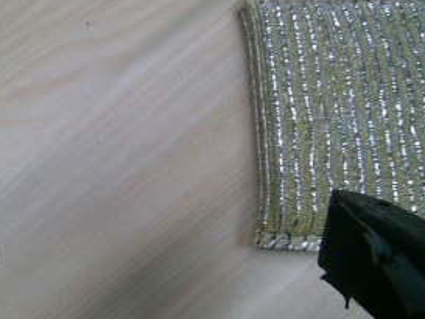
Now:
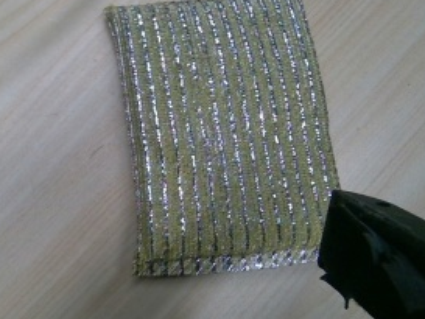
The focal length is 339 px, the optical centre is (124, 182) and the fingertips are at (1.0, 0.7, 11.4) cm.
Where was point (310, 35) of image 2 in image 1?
out of view
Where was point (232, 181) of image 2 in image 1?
[366, 163]
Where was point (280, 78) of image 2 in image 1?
[419, 73]
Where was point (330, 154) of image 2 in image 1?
out of view
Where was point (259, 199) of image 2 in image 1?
[393, 184]
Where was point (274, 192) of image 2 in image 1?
[410, 179]
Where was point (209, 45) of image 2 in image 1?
[346, 38]
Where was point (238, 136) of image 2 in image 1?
[373, 122]
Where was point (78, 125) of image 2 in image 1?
[207, 100]
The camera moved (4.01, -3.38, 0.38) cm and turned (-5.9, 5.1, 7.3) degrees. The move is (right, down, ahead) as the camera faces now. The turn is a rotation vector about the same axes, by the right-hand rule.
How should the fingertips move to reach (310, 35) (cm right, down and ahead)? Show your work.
Same point in image 1: out of view, so can't triangulate
Estimated depth ≈ 15.7 cm
Right of the camera = (x - centre x) × depth / focal length = (310 - 124) × 15.7 / 339 = 8.6 cm
Down from the camera = (y - centre y) × depth / focal length = (35 - 182) × 15.7 / 339 = -6.8 cm
Offset = (right, down, depth) - fingertips = (8.6, -6.8, 15.7) - (1.0, 0.7, 11.4) = (7.6, -7.5, 4.3) cm
Would the fingertips close on that exact spot? no
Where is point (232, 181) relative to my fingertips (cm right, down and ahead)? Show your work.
Same point in image 1: (366, 163)
Lens distortion: small
Without the rotation = (366, 163) rotated by (5.9, -5.1, -7.3) degrees = (320, 102)
Parallax in x = 320 - 232 = 88 px
Pixels from centre = 320 - 124 = 196 px
Depth = (focal length × move right - pixels from centre × move ahead) / parallax = (339 × 4.01 - 196 × 0.38) / 88 = (1359.39 - 74.48) / 88 = 1284.91 / 88 = 14.6 cm
Right of the camera = (x - centre x) × depth / focal length = (232 - 124) × 14.6 / 339 = 4.7 cm
Down from the camera = (y - centre y) × depth / focal length = (181 - 182) × 14.6 / 339 = 0.0 cm
Offset = (right, down, depth) - fingertips = (4.7, 0.0, 14.6) - (1.0, 0.7, 11.4) = (3.7, -0.7, 3.2) cm
Would the fingertips close on that exact spot? no
